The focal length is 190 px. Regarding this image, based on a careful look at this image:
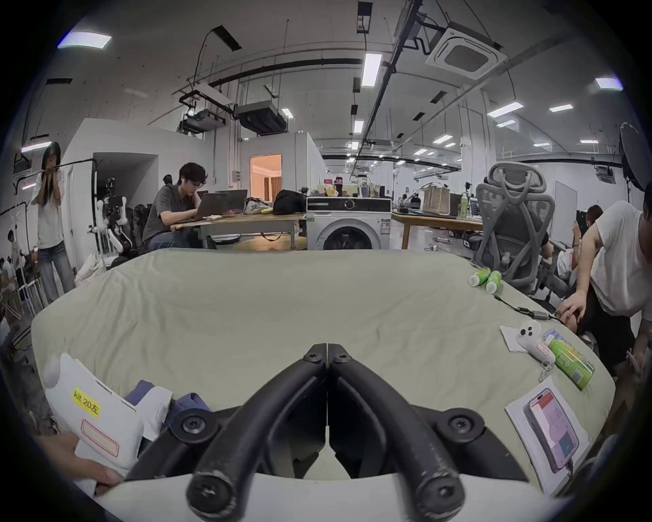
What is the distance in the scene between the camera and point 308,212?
50.60 inches

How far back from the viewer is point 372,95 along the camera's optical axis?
17.791 feet

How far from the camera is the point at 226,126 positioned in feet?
15.024

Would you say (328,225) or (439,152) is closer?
(328,225)

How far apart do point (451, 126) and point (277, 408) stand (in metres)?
8.219

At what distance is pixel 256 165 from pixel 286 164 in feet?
3.985

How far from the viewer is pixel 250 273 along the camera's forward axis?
68.9 cm

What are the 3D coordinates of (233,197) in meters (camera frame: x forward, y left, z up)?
(1.426, 0.762, 0.529)

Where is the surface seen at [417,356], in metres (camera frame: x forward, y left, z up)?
(0.296, -0.164, -0.172)

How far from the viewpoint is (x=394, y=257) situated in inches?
35.27

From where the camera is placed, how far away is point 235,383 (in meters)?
0.242

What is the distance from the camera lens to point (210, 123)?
404.8 cm

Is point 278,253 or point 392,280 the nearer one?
point 392,280

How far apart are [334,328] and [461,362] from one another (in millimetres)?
264

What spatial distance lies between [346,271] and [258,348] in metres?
0.454

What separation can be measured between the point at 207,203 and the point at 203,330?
3.621 feet

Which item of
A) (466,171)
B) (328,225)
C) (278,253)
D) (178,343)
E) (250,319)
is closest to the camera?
(178,343)

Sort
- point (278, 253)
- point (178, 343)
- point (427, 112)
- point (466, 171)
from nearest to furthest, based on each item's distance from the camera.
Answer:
point (178, 343) < point (278, 253) < point (466, 171) < point (427, 112)

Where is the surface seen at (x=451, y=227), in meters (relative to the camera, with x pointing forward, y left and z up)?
(1.200, -0.912, 0.248)

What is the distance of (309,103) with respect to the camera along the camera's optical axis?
584.7 cm

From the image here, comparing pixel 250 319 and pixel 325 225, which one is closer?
pixel 250 319

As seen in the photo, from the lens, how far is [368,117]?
615.9 centimetres

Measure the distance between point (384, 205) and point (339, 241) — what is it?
407 mm
